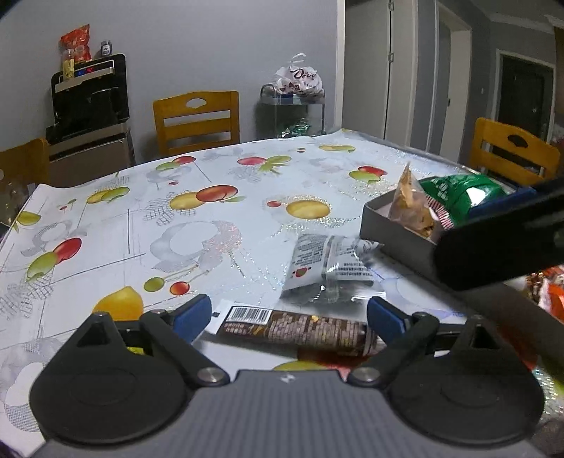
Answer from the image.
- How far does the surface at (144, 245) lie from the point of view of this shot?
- ~260 mm
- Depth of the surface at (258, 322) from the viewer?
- ~166 mm
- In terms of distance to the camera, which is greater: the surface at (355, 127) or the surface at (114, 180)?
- the surface at (355, 127)
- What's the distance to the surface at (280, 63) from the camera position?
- ~1314 mm
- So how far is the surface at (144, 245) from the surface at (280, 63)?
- ~1480 mm
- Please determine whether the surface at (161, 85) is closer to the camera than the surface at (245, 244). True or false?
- false
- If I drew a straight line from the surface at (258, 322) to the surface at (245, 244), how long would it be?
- ~113 mm
